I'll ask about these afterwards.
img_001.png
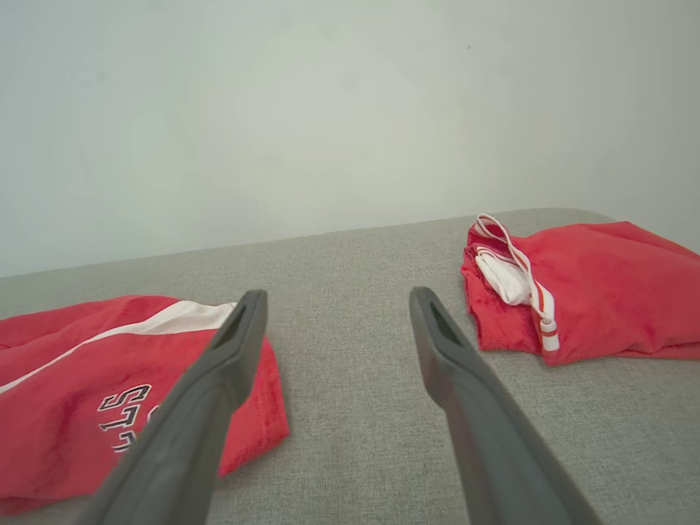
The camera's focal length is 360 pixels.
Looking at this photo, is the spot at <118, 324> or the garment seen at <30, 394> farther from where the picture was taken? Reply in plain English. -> Farther: the spot at <118, 324>
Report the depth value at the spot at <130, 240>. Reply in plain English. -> Estimated at 0.691 m.
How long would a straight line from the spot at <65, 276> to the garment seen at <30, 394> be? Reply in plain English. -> Straight line: 0.339 m.
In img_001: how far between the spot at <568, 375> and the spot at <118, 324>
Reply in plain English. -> About 0.299 m apart.
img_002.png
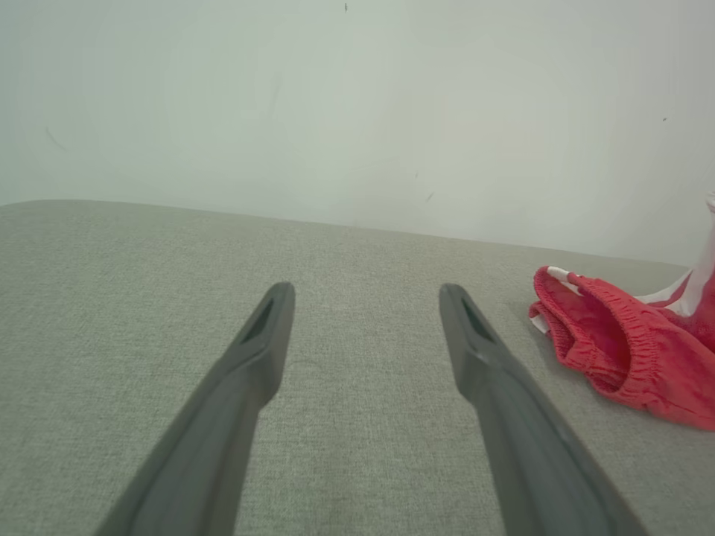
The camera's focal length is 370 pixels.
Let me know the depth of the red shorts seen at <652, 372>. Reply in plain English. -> Maybe 0.225 m.
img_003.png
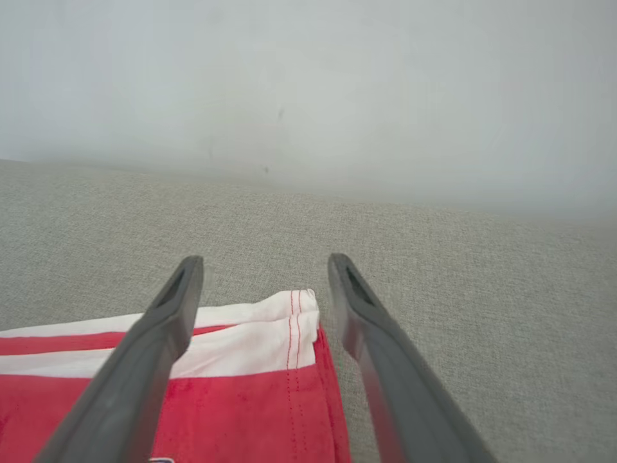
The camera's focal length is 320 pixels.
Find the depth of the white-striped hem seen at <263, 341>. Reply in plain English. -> About 0.181 m from the camera.
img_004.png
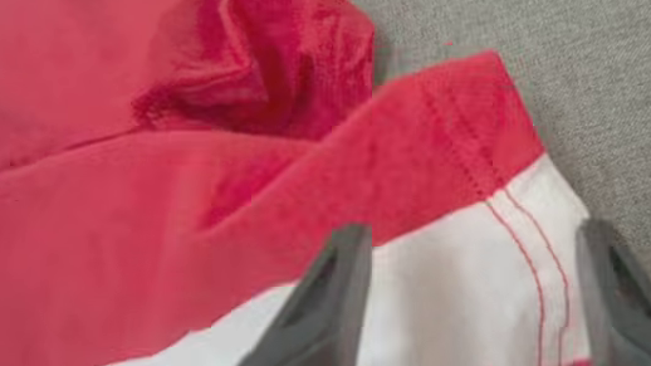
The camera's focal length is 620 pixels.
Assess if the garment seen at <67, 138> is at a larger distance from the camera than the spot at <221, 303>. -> yes
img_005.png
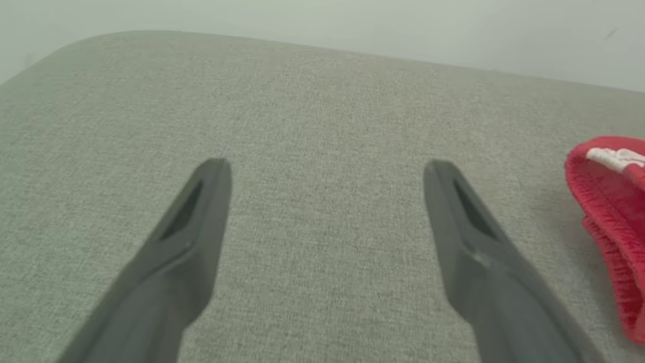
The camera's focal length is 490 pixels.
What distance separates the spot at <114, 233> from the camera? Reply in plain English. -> Maybe 0.237 m.
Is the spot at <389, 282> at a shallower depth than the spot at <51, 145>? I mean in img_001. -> yes
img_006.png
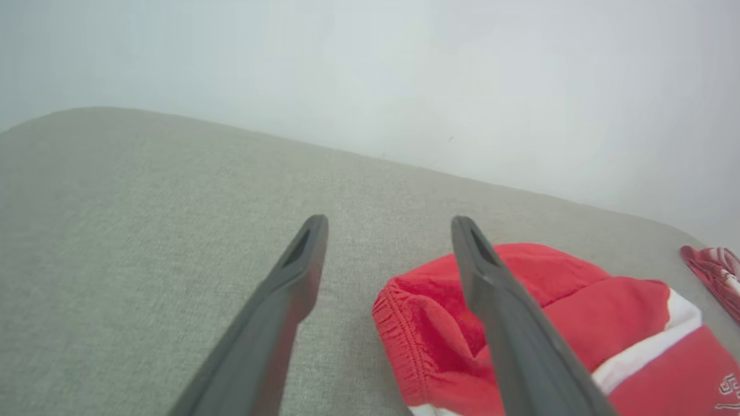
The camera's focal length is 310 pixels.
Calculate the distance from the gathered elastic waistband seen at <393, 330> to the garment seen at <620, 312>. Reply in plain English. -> Approximately 0.176 m.
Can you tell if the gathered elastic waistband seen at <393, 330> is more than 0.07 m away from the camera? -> yes
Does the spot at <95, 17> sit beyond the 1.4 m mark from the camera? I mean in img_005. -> no
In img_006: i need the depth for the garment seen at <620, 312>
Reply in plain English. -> The camera is 0.209 m from the garment seen at <620, 312>.
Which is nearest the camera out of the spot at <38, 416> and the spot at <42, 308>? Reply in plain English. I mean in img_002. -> Going with the spot at <38, 416>.
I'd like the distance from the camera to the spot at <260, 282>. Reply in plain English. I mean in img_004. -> Its depth is about 0.159 m.
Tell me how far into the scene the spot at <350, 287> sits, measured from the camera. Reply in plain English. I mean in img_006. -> Roughly 0.234 m from the viewpoint.
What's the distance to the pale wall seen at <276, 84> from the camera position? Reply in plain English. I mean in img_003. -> Somewhere near 0.387 m.
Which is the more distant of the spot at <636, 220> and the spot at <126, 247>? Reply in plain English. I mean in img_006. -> The spot at <636, 220>, it's more distant.
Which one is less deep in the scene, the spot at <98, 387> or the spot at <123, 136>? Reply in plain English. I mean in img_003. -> Should be the spot at <98, 387>.
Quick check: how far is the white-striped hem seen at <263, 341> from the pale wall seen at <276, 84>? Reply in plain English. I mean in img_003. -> Estimated: 0.316 m.
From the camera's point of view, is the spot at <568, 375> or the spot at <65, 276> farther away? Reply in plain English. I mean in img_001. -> The spot at <65, 276> is further.
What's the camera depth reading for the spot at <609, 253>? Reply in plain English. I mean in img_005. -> Somewhere near 0.222 m.
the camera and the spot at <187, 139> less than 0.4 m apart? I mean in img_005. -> yes
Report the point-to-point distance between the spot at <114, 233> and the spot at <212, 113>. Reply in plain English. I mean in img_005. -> Estimated: 0.117 m.
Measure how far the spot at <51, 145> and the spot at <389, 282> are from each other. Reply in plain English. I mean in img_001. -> I get 0.653 m.
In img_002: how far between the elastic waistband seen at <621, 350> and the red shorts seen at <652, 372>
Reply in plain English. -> About 0.024 m apart.
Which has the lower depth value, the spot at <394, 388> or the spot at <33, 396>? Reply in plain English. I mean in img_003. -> That's the spot at <394, 388>.
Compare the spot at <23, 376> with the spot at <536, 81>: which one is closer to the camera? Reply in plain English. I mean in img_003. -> The spot at <23, 376>.
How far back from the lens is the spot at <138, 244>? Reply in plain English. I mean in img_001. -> Roughly 0.695 m from the viewpoint.
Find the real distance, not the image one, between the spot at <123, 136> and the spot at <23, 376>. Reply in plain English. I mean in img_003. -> Best guess: 0.419 m.
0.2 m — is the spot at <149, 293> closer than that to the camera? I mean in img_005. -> yes
